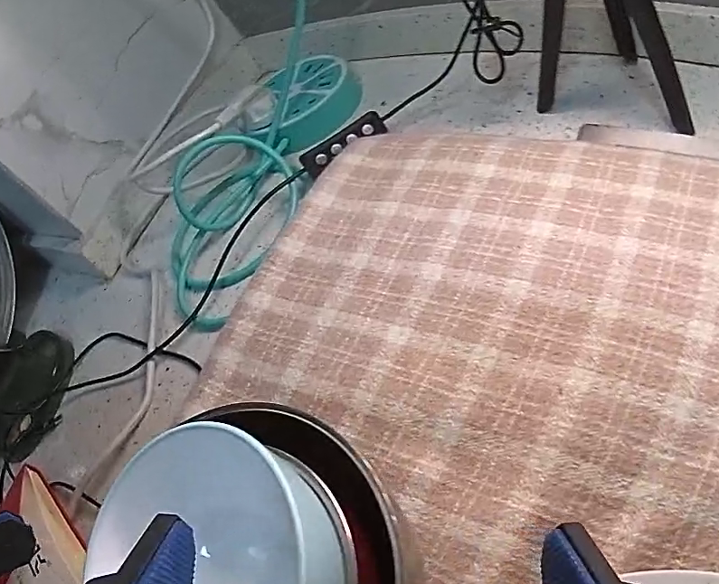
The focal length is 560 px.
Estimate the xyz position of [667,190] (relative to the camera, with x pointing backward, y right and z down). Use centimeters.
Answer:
(-26.0, 16.0, -5.9)

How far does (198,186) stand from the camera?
1.668ft

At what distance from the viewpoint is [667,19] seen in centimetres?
33.0

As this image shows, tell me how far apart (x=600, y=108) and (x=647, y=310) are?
19.3 centimetres

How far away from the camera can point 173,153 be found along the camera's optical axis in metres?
0.420

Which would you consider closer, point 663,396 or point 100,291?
point 663,396

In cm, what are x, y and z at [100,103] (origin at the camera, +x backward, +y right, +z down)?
(-46.4, -23.8, -18.4)

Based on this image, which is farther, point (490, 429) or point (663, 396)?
point (490, 429)

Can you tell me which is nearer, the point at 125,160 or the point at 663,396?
the point at 663,396

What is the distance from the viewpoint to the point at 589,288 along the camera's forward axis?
0.247 metres

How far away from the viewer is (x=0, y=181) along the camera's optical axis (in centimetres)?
42.9

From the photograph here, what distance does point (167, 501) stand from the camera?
180 millimetres

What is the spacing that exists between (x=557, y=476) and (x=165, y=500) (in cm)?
15.1

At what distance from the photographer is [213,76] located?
55.4cm

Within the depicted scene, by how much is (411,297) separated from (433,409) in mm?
65

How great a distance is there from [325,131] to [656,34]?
10.85 inches

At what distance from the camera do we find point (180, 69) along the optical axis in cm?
52.6

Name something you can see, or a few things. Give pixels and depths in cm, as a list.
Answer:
- cloth [676,368]: 20.6 cm
